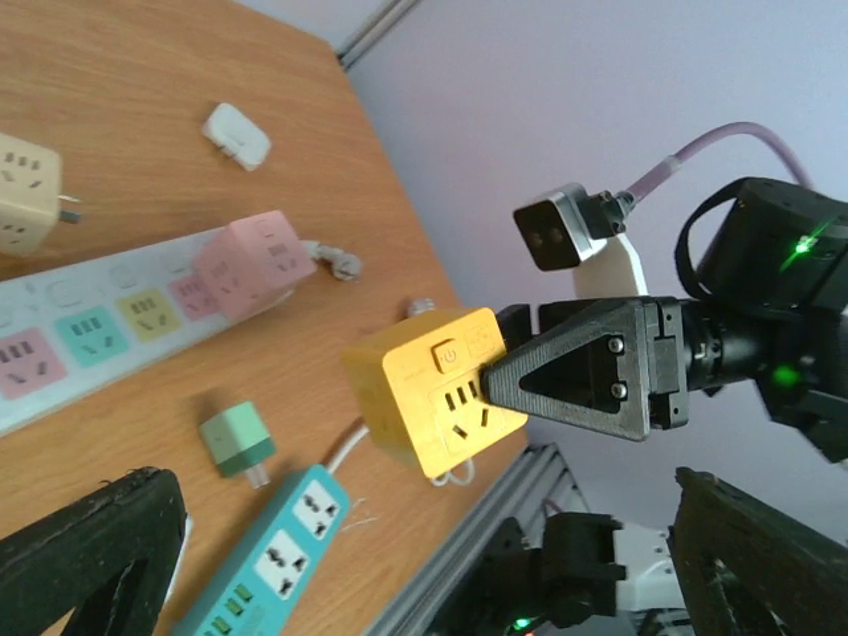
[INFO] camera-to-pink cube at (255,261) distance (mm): 376
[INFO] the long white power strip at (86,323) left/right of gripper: left
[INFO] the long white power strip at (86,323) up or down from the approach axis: down
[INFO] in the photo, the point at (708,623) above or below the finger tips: below
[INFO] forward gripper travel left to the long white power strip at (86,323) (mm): 214
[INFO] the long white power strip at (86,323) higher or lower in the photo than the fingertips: higher
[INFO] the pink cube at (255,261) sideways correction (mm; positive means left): 125
